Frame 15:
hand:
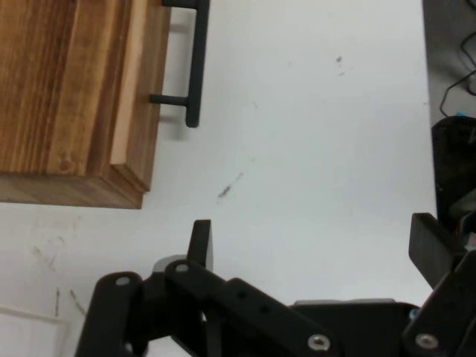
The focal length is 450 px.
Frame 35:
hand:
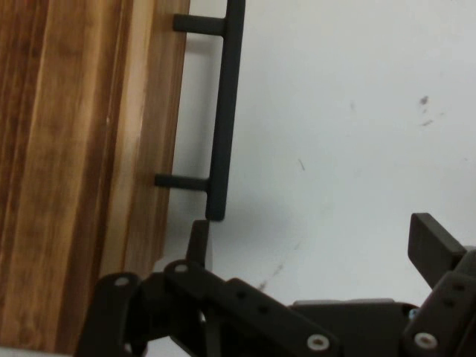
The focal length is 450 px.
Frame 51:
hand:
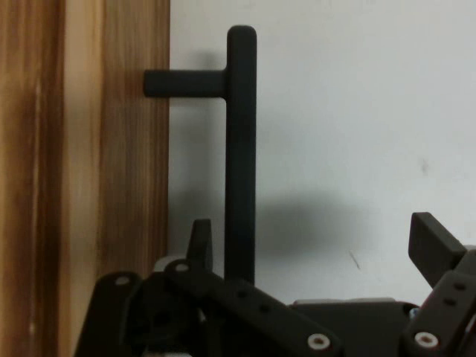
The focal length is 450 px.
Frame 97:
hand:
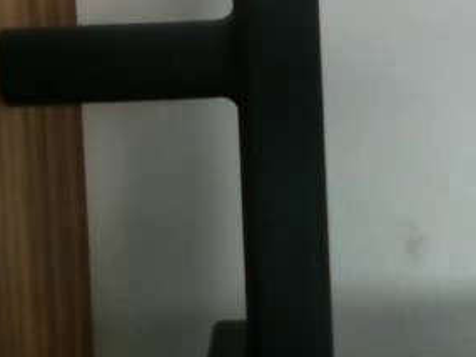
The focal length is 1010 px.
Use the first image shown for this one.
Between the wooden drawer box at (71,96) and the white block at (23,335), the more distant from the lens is the white block.
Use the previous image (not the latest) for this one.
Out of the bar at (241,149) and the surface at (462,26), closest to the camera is the bar at (241,149).
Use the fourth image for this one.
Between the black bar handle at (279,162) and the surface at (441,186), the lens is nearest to the black bar handle at (279,162).
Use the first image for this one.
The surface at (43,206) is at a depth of 52.7 centimetres.
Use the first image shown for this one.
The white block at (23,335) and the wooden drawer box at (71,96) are 26.3 centimetres apart.
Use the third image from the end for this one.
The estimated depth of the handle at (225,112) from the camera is 33.7 centimetres.
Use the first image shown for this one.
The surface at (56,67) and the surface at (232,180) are 22.1 centimetres apart.
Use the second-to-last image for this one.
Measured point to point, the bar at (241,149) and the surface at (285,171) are 7.7 centimetres apart.
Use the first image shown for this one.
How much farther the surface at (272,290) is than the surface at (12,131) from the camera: 8.4 centimetres.
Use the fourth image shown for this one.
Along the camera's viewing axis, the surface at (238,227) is 24.3 centimetres out.
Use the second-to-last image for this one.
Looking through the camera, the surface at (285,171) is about 28.3 centimetres away.
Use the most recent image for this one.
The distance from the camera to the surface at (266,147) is 17.6 centimetres.
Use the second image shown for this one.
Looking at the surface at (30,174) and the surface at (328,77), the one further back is the surface at (328,77).
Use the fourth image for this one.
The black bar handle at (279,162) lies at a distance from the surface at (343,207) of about 6.7 centimetres.
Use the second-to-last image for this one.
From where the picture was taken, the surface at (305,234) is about 28.0 centimetres away.
